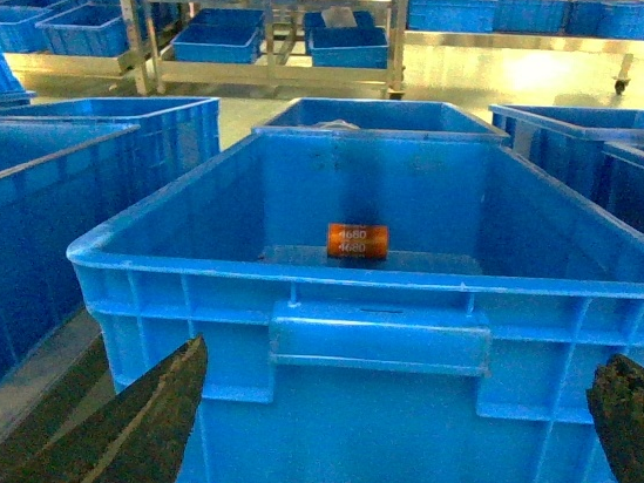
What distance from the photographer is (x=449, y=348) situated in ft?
0.71

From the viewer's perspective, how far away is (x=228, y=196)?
0.48 metres

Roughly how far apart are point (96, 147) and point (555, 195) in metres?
0.48

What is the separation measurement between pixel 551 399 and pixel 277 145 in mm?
463

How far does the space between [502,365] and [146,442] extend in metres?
0.20

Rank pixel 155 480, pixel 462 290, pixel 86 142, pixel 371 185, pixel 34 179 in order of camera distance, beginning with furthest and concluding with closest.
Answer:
pixel 371 185, pixel 86 142, pixel 34 179, pixel 462 290, pixel 155 480

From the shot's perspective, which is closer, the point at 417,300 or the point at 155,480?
the point at 155,480

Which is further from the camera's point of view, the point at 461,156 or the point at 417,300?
the point at 461,156

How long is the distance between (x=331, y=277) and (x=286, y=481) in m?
0.14

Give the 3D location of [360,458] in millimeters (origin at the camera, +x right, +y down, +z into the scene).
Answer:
(22, 125, 266)

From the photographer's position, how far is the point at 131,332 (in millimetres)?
247

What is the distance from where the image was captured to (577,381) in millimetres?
232

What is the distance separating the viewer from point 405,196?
61.5cm

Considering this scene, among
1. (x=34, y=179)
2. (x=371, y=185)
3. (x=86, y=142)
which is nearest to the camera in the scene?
(x=34, y=179)

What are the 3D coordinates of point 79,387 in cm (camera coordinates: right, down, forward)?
(-19.6, 11.9, 38.7)

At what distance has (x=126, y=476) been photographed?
2.87 inches

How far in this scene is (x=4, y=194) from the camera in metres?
0.39

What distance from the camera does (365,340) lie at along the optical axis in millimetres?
219

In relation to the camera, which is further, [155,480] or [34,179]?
[34,179]

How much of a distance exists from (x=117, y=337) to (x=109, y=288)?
29 millimetres

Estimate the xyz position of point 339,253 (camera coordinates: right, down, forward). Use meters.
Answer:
(0.023, 0.016, 0.605)

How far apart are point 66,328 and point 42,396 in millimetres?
91

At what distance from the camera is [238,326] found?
23.5 cm
